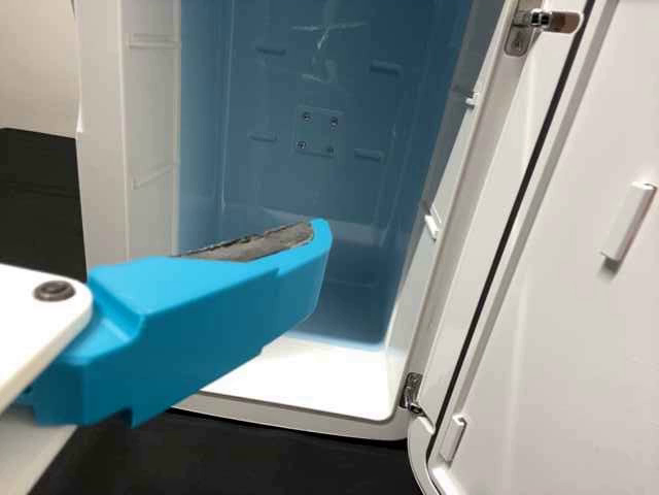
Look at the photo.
How far off is the blue chamber @ (320, 155) from whoever took this picture (millimetres)? Leave out the unit. -> 418
Depth check: which is nearer the camera, the point at (462, 340) or the point at (20, 260)? -> point at (462, 340)
How far do you reckon the blue chamber @ (320, 155) is from the point at (392, 135) (millimetres)? Leave out the unit. -> 68
How much distance separates the camera from the point at (254, 35) (millimetres)? Leave out the unit. -> 371
So how far away from us is the point at (347, 373) in this picture (millimetres)? Leave out the unit. -> 399
Quick one: the point at (625, 390) nearer the lens than the point at (392, 135)? -> yes
depth of the point at (577, 437)
(in millimetres) Leave out the unit. -> 216
